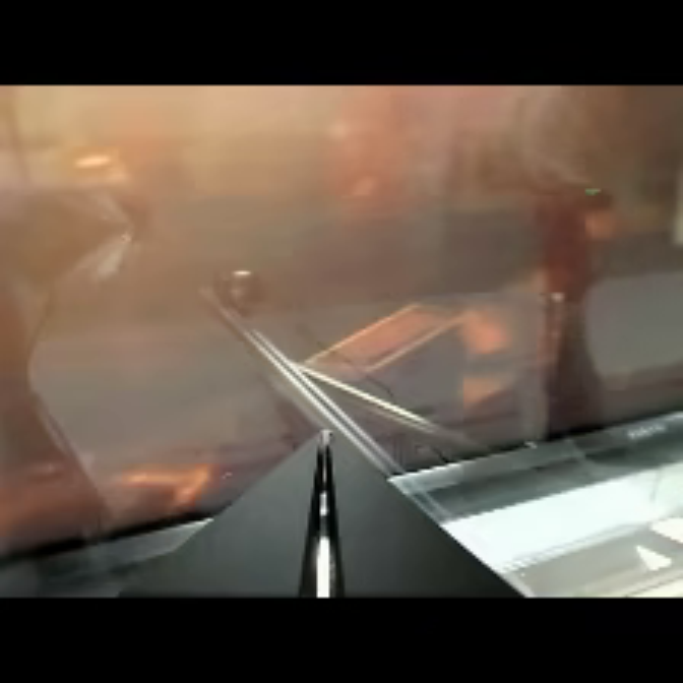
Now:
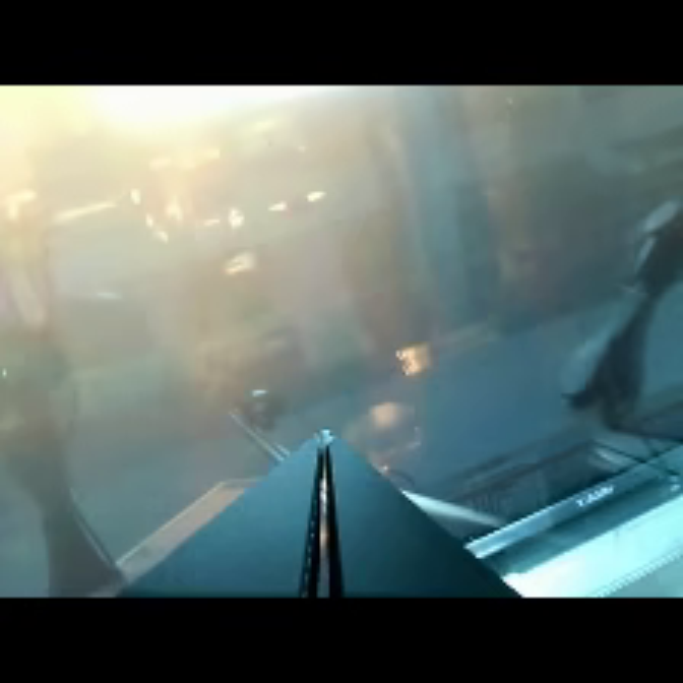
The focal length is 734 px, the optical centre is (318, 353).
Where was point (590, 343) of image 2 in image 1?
out of view
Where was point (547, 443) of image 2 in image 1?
[621, 361]
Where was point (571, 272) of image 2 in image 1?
out of view
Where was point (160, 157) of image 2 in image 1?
out of view
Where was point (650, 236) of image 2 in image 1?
out of view
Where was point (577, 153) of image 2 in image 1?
out of view
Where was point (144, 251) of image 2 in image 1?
out of view
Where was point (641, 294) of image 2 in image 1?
out of view
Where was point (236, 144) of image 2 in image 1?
out of view
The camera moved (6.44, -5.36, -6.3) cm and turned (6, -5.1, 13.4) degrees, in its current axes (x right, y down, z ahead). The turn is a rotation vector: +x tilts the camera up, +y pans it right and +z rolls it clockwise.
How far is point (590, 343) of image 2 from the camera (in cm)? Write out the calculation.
In image 1: out of view, so can't triangulate
Depth by eye ≈ 45.7 cm
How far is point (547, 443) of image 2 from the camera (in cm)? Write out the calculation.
In image 1: (621, 361)
Lens distortion: small
Without the rotation = (621, 361) rotated by (-6, 5.1, -13.4) degrees = (703, 358)
Shift in x = 703 - 547 = 156 px
Pixels from centre = 703 - 318 = 385 px
Depth = (focal length * move right - pixels from centre * move ahead) / shift = (734 * 6.44 - 385 * (-6.3)) / 156 = (4726.96 - (-2425.5)) / 156 = 7152.46 / 156 = 45.8 cm
